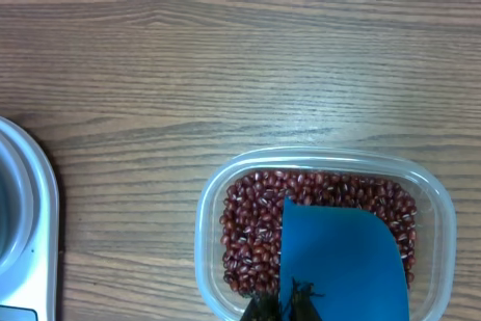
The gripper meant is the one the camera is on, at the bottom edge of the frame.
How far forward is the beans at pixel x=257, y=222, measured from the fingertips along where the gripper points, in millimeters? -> 128 mm
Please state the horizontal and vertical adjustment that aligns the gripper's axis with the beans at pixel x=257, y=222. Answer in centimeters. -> 2.3 cm left, 4.8 cm down
